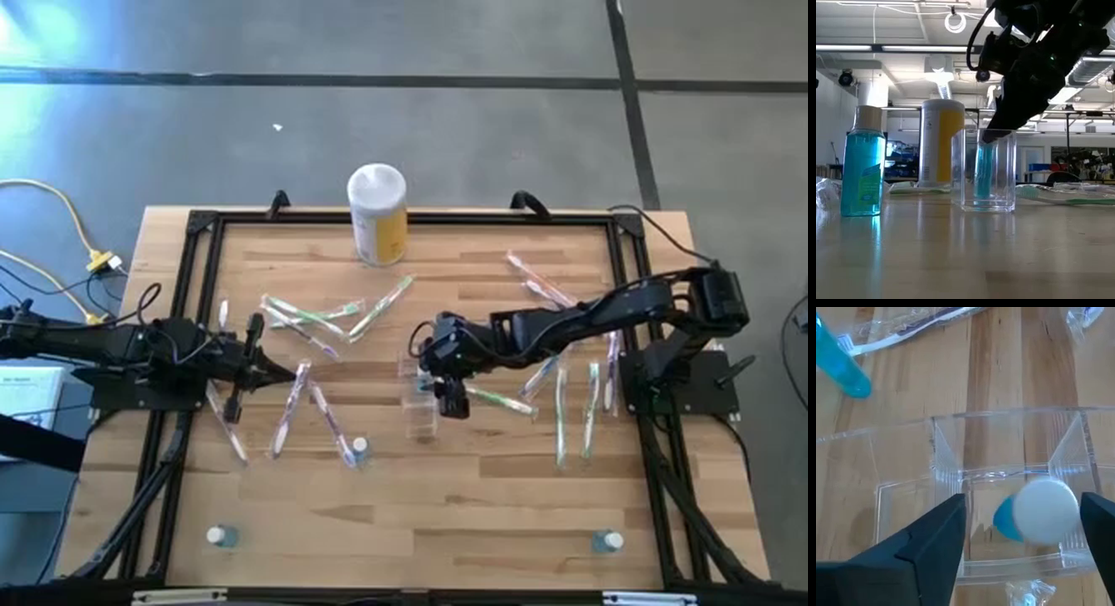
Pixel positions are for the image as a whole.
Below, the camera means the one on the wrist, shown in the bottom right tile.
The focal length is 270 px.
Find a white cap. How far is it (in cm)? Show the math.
Location: (1045, 509)
Opposite edges: (1022, 534), (1069, 487)
Span in pixels = sqrt((1069 - 1022)^2 + (534 - 487)^2) = 66 px
True span ≈ 2.1 cm
Distance = focal length * true span / span in pixels = 270 * 2.1 / 66 = 8.6 cm
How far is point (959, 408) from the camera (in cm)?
20.4
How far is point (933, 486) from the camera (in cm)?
18.5
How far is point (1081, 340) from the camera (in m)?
0.23
